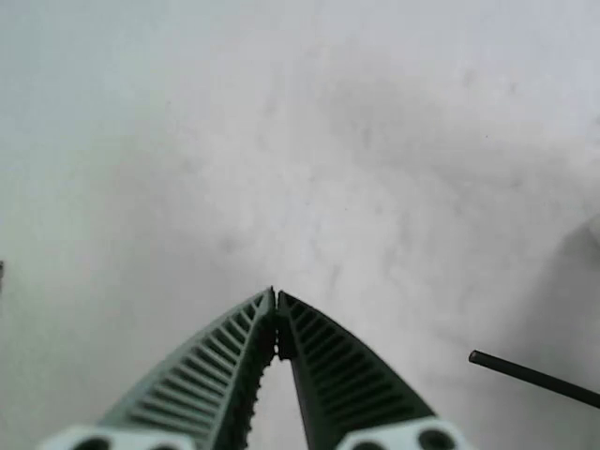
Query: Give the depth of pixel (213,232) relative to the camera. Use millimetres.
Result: Pixel (213,232) sits about 182 mm away.
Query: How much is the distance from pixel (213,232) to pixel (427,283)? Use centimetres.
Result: Somewhere around 9.0 cm.
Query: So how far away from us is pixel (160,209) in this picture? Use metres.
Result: 0.188 m from the camera.
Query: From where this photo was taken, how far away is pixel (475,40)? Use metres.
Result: Somewhere near 0.182 m.
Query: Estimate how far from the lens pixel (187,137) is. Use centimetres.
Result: About 19.3 cm.
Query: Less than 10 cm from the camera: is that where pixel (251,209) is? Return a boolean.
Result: False
